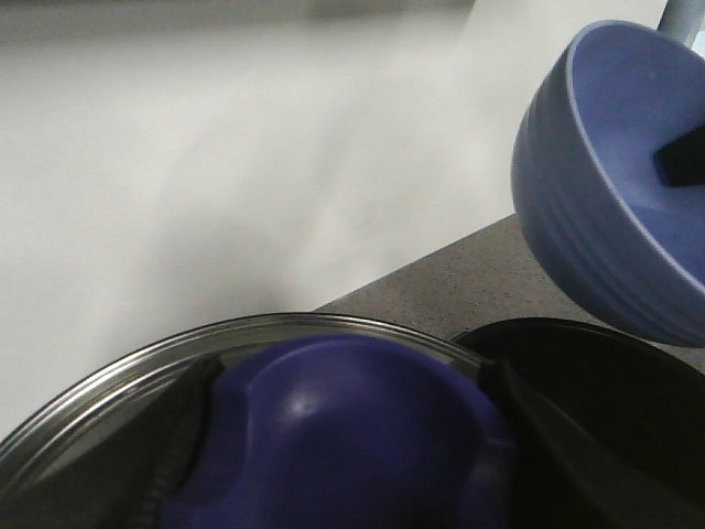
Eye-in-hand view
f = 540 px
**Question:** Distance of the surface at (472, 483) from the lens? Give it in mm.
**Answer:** Roughly 95 mm.

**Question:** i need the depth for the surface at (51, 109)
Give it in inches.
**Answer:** Roughly 10.8 in.

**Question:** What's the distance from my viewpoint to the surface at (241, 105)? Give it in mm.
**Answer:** The surface at (241, 105) sits about 344 mm away.

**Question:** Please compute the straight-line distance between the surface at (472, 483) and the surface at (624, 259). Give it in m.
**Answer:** Best guess: 0.143 m.

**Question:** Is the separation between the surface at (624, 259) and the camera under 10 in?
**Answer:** yes

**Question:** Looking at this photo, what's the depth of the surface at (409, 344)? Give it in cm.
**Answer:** Its depth is about 21.1 cm.

